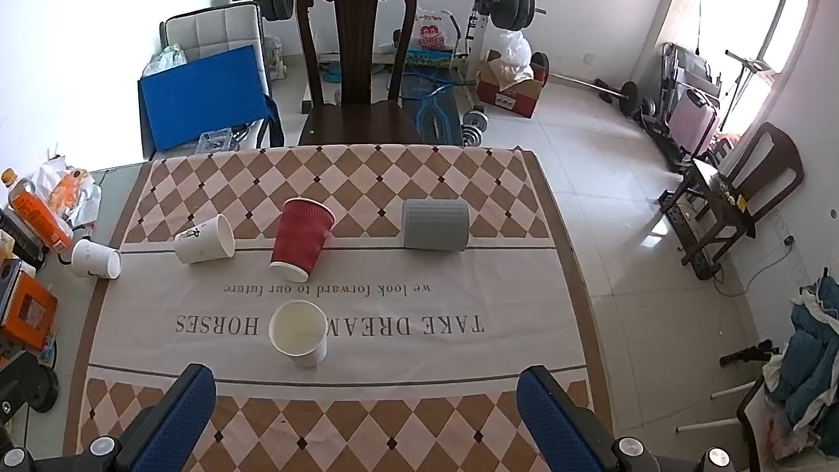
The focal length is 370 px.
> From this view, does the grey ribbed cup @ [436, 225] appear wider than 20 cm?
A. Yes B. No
B
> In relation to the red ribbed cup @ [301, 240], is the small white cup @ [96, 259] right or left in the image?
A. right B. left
B
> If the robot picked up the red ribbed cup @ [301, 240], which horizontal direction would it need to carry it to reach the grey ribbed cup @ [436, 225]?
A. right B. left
A
